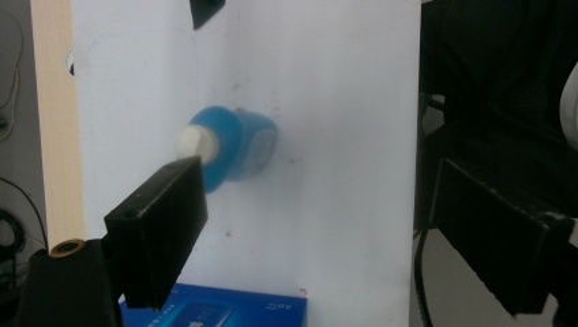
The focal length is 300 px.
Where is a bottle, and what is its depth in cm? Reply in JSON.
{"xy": [229, 136], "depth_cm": 24.9}
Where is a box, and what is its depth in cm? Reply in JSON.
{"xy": [199, 307], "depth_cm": 39.3}
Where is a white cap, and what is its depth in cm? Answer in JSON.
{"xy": [198, 143], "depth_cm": 21.9}
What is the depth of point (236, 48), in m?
0.410
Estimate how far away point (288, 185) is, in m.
0.415
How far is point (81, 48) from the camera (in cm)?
45.0
